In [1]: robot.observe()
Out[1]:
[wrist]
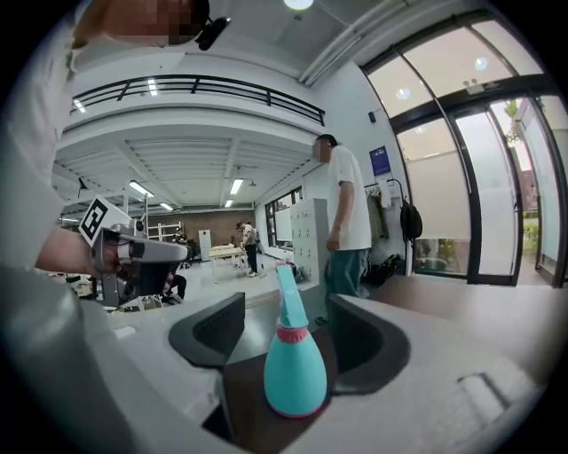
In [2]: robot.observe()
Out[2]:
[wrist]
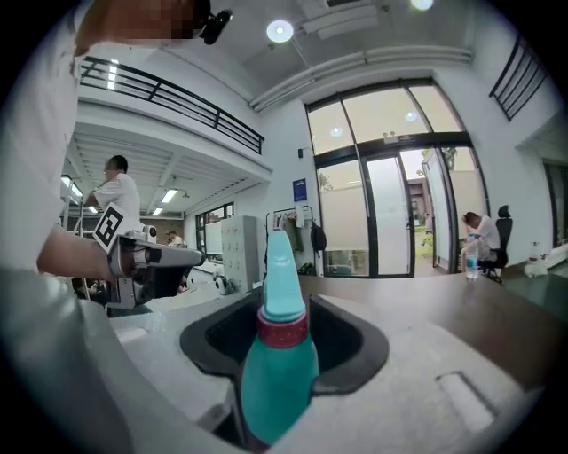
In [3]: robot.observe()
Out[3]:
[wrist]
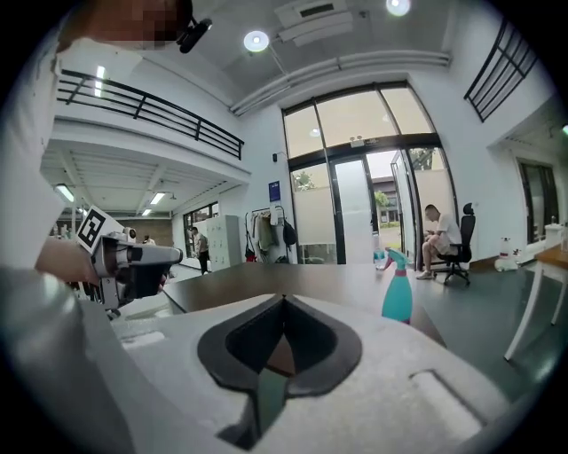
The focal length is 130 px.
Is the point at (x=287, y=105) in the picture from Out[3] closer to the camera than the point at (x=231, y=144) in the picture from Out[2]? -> no
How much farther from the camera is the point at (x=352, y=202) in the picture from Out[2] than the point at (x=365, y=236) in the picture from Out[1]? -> 1.59 meters
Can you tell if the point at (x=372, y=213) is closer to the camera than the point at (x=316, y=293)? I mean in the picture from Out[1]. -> yes
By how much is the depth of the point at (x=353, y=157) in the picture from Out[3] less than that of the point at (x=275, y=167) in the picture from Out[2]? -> 0.52 meters
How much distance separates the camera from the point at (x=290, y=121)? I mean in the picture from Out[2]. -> 2.73 meters
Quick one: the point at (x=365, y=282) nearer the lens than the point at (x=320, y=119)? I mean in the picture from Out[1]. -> yes
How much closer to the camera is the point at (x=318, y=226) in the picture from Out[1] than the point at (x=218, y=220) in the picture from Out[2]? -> 1.83 meters
